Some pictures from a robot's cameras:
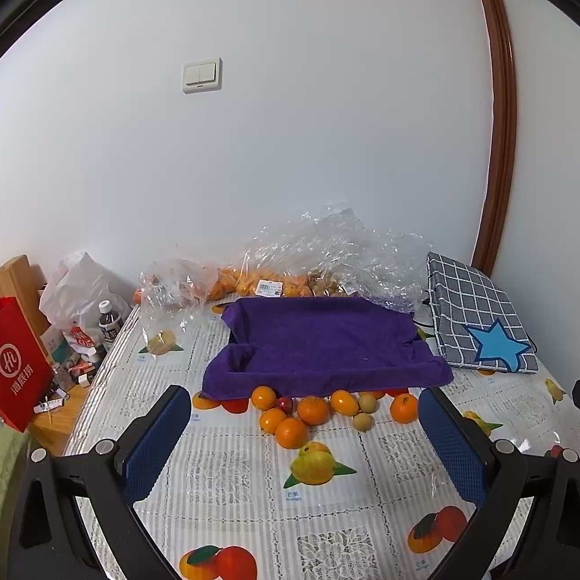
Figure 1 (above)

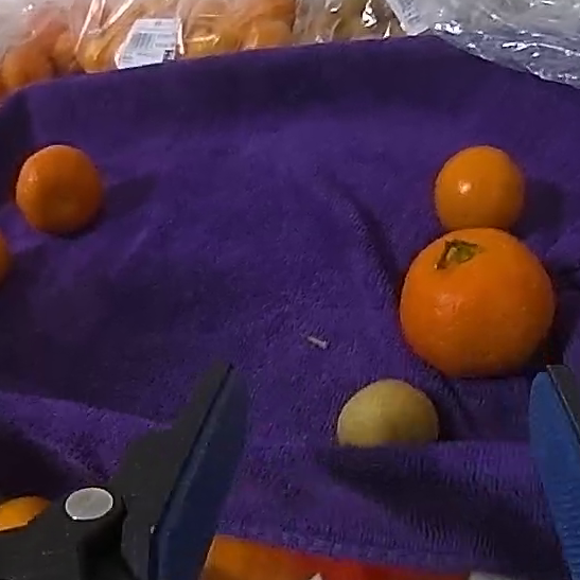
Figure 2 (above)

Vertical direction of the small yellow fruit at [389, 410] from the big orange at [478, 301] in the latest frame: down
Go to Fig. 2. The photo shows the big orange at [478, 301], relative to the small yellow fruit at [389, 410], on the right.
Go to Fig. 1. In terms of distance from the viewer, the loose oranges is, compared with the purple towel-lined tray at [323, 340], closer.
